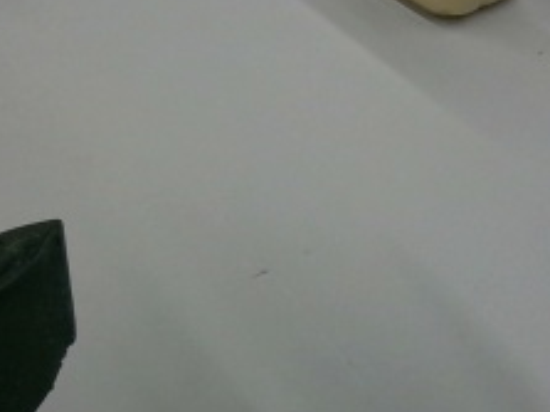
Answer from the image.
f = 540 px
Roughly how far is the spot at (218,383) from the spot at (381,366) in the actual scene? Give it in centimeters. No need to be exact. About 5 cm
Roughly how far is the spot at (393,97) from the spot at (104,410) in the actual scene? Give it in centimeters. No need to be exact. About 18 cm
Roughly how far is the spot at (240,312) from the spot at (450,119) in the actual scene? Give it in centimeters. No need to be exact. About 14 cm
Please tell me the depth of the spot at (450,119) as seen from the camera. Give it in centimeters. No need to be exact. About 24 cm
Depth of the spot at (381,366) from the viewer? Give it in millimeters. About 168 mm
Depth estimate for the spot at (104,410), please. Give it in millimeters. About 153 mm
